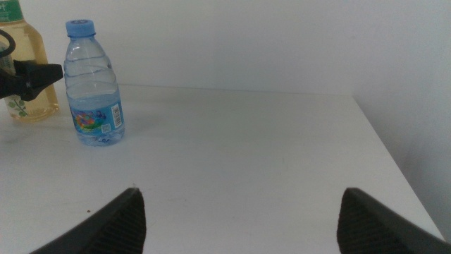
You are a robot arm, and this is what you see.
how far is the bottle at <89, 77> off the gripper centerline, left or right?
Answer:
Left 17.6 cm.
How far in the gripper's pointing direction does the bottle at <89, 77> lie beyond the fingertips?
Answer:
29.3 cm.
